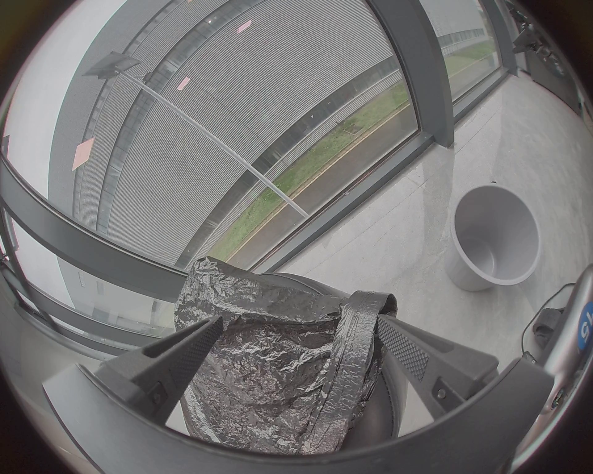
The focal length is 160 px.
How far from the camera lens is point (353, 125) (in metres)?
0.517

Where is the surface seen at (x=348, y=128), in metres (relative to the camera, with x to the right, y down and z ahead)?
(0.200, -0.418, 0.521)

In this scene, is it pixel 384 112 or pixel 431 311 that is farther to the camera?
pixel 384 112

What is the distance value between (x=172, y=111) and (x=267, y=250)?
0.718 meters

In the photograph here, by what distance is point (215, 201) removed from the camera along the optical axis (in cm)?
57.2

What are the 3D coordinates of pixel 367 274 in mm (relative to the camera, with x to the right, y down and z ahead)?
(261, 133, 555)

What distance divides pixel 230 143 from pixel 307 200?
39.3cm

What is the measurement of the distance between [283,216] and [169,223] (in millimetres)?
500

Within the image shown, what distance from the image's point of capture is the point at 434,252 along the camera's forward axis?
431 millimetres

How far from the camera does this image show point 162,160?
40.0 centimetres

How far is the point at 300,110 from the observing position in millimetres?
439

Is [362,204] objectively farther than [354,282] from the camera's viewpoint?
Yes

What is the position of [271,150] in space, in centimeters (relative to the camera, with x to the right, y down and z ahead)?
(-8.8, -30.3, 51.0)

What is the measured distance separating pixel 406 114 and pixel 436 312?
0.797 meters

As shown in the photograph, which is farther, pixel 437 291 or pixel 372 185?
pixel 372 185

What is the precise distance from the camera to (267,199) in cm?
64.0

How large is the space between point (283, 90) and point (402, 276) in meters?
0.709

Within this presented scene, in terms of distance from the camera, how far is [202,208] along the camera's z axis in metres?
0.572

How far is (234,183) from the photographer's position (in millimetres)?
550

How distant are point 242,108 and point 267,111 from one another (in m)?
0.077

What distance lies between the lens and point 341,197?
2.354ft
